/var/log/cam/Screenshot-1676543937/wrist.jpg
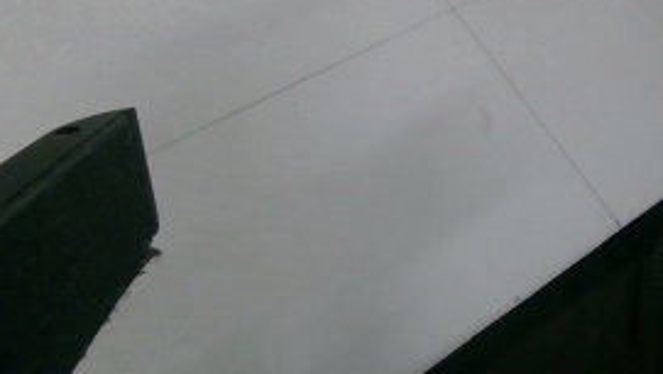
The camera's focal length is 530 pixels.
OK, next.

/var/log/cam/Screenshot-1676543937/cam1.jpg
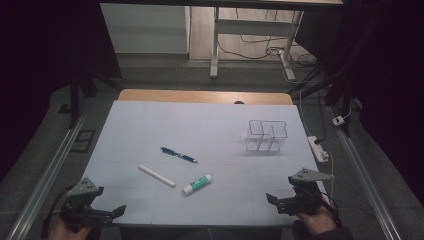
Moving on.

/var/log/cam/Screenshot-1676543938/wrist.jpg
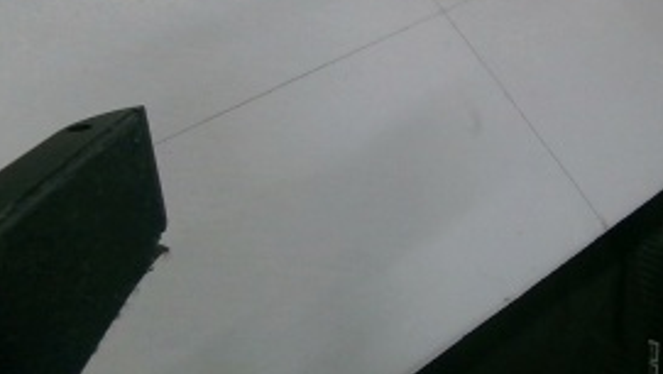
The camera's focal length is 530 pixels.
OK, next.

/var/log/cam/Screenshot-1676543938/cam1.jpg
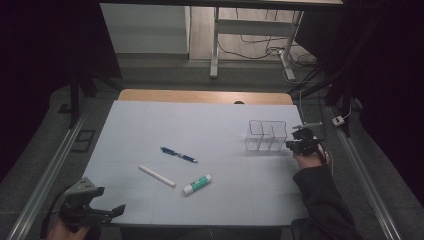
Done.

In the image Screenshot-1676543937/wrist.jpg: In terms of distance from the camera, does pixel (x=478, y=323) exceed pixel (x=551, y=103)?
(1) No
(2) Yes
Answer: (1) No
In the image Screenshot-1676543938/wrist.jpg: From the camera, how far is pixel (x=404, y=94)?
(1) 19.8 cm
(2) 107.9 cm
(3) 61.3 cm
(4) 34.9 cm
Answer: (1) 19.8 cm
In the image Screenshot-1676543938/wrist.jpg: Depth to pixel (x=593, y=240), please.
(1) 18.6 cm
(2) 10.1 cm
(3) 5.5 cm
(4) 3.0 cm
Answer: (1) 18.6 cm
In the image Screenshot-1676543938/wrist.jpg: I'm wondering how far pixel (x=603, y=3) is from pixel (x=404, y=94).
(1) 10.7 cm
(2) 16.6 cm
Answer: (1) 10.7 cm
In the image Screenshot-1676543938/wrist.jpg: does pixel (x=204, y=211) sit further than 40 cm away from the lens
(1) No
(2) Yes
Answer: (1) No
